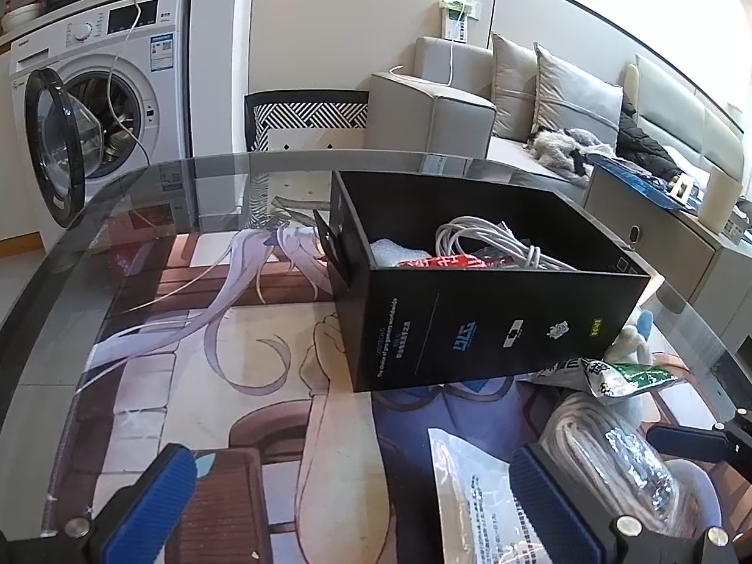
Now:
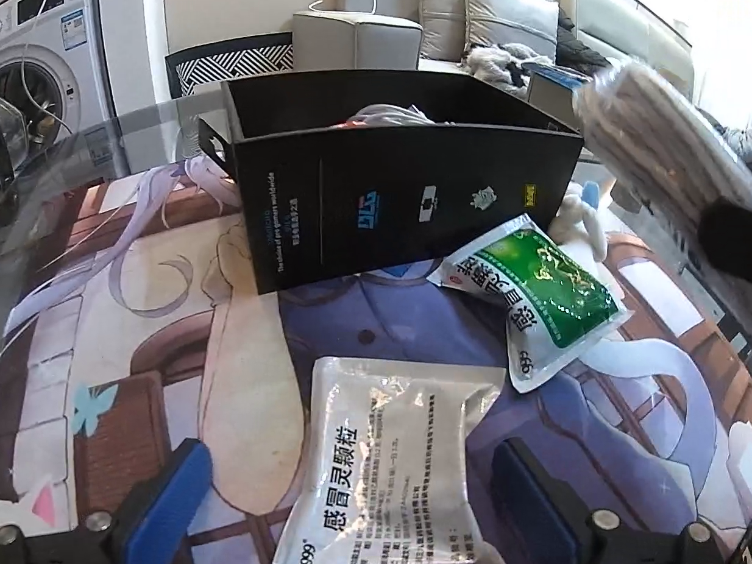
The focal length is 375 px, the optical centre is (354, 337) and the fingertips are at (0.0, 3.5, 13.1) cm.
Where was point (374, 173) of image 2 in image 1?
[477, 306]
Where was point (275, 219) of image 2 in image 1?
[387, 336]
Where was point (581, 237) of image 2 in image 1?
[633, 366]
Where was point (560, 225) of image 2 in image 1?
[616, 353]
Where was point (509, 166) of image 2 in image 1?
[584, 302]
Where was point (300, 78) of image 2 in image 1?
[407, 179]
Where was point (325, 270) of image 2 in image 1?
[415, 379]
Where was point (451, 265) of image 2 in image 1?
[521, 386]
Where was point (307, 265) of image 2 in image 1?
[402, 374]
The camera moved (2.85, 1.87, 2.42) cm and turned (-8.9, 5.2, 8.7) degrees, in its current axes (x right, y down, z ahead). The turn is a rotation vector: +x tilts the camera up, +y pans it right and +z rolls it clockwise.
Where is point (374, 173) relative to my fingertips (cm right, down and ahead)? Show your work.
Same point in image 1: (477, 306)
Lens distortion: too large to triangulate
Depth by eye ≈ 13.7 cm
Right of the camera ≈ 0.8 cm
Down from the camera ≈ -6.4 cm
From the fingertips = (right, down, depth) - fingertips = (0.8, -6.4, 13.7) - (0.0, 3.5, 13.1) = (0.8, -9.9, 0.6) cm
Between the fingers? no
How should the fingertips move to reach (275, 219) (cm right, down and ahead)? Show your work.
Same point in image 1: (387, 336)
Lens distortion: small
With the camera's turn undone = (387, 336) rotated by (8.9, -5.2, -8.7) degrees = (348, 275)
Parallax in x = 348 - 275 = 73 px
Pixels from centre = 348 - 354 = -6 px
Depth = (focal length * move right - pixels from centre * move ahead) / parallax = (375 * 2.85 - (-6) * 2.42) / 73 = (1068.75 - (-14.52)) / 73 = 1083.27 / 73 = 14.8 cm
Right of the camera ≈ -3.3 cm
Down from the camera ≈ -4.9 cm
From the fingertips = (right, down, depth) - fingertips = (-3.3, -4.9, 14.8) - (0.0, 3.5, 13.1) = (-3.3, -8.4, 1.7) cm
Between the fingers? no
